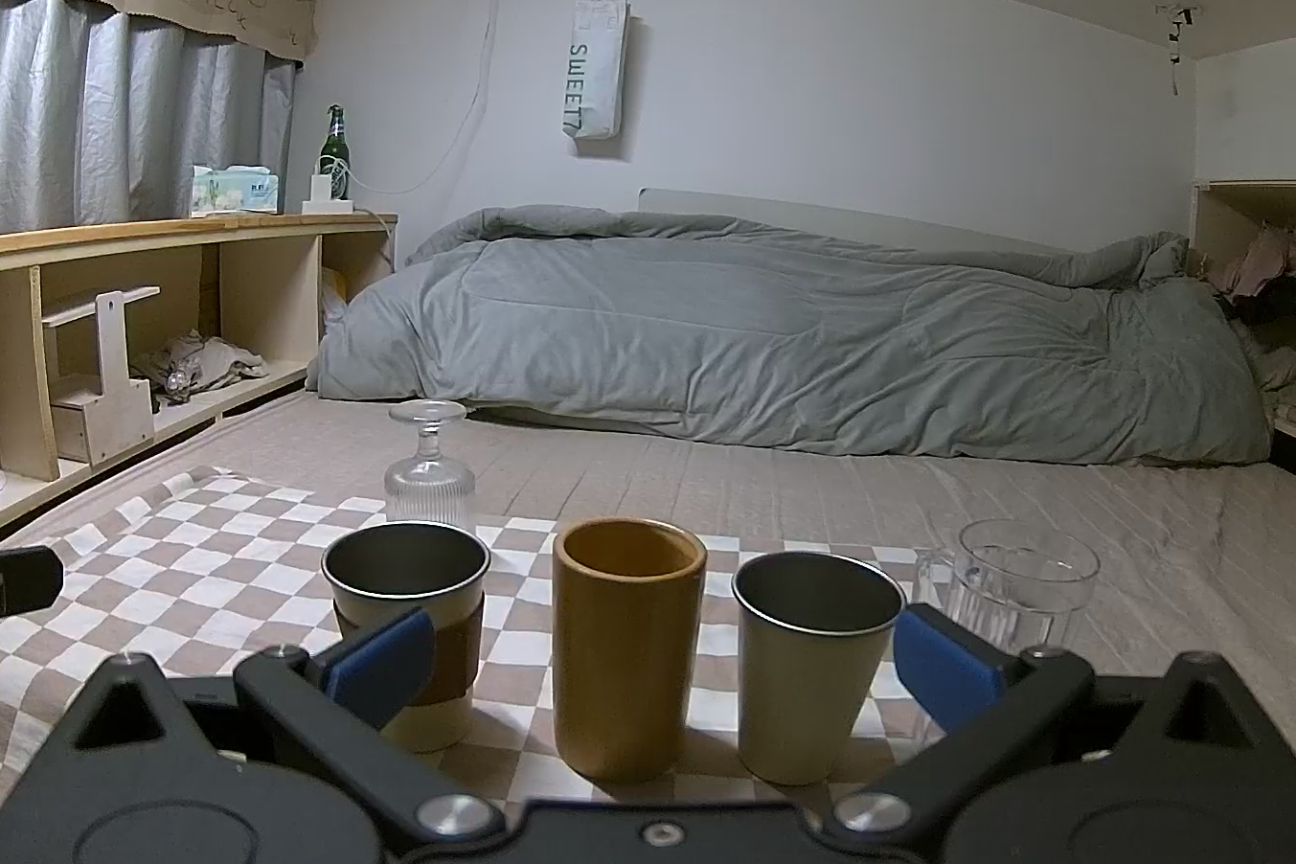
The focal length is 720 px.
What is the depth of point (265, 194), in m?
1.118
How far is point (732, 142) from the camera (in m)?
1.463
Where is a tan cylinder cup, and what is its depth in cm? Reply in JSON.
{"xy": [646, 626], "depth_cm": 30.6}
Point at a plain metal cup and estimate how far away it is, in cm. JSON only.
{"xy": [795, 721], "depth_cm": 32.0}
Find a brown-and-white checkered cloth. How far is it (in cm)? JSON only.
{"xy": [199, 574], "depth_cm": 46.1}
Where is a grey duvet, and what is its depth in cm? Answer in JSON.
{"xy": [662, 324], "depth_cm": 121.7}
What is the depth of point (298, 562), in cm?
50.5
